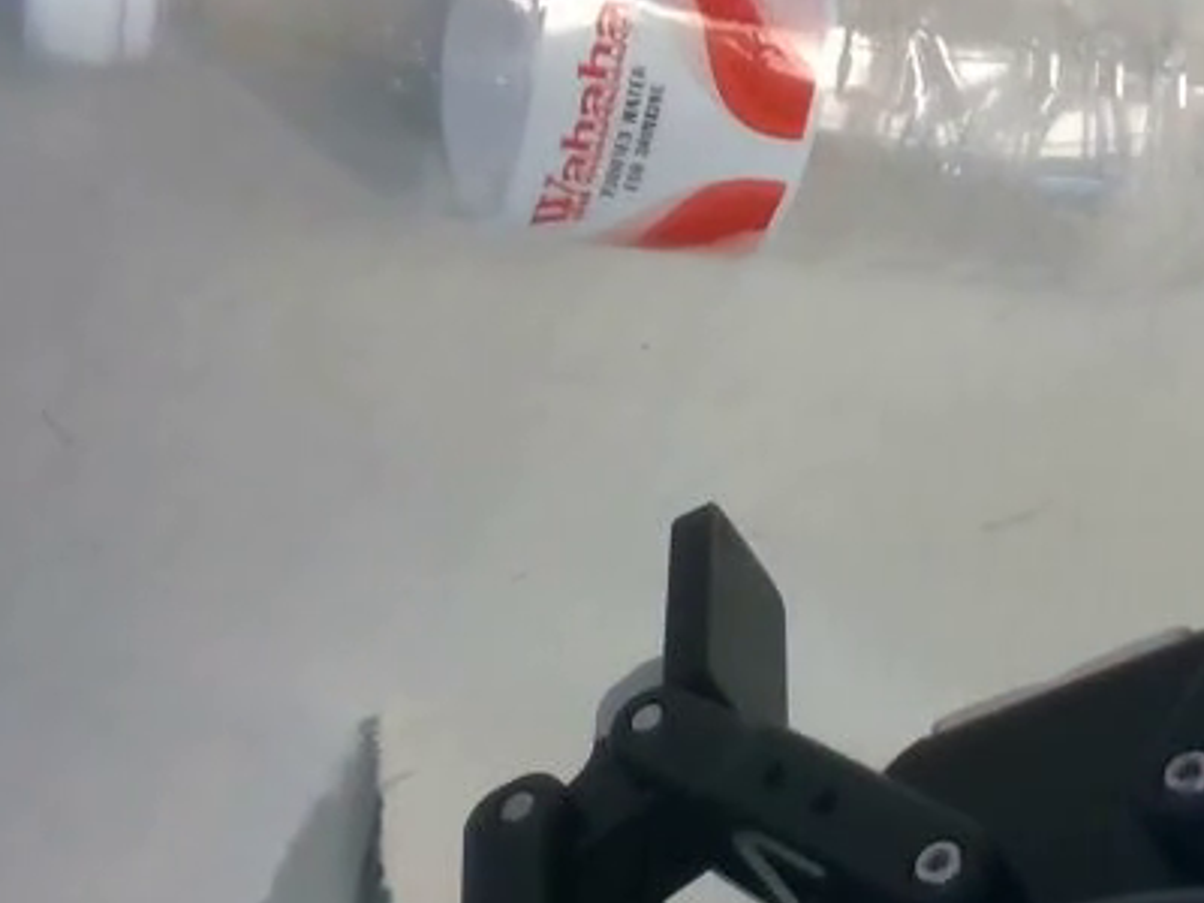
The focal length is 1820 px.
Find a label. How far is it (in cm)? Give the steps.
Location: (669, 118)
Edge pixels: (541, 52), (814, 98)
Span in pixels = √((814 - 541)² + (98 - 52)²) = 277 px
Real span ≈ 4.6 cm
Distance = focal length · real span / span in pixels = 1820 · 4.6 / 277 = 30.2 cm
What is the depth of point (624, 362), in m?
0.402
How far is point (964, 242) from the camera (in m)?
0.371
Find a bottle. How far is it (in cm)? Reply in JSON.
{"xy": [925, 94], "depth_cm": 31.1}
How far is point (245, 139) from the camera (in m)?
0.344
